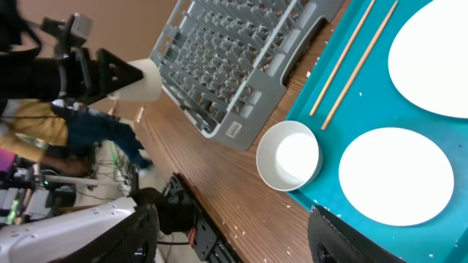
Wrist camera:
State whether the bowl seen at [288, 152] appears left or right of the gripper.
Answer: right
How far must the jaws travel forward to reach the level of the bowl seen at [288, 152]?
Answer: 0.318 m
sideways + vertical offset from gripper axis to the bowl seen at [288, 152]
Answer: right 0.104 m and down 0.151 m
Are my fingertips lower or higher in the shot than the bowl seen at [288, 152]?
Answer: lower
